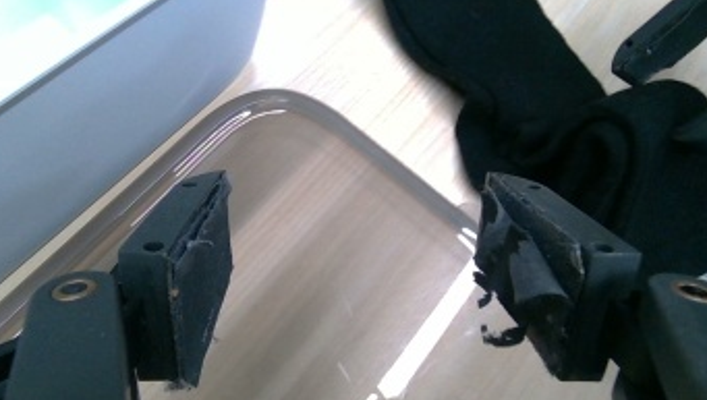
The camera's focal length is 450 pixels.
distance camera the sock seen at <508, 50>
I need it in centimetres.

It's about 23.0 centimeters away.

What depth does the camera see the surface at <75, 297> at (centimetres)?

That's 6.6 centimeters.

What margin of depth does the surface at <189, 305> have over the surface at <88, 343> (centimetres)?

2.1 centimeters, approximately.

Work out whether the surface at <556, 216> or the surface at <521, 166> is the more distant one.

The surface at <521, 166> sits farther back.

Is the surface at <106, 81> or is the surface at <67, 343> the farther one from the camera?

That's the surface at <106, 81>.

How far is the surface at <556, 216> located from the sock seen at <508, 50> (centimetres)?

It comes to 16.9 centimeters.

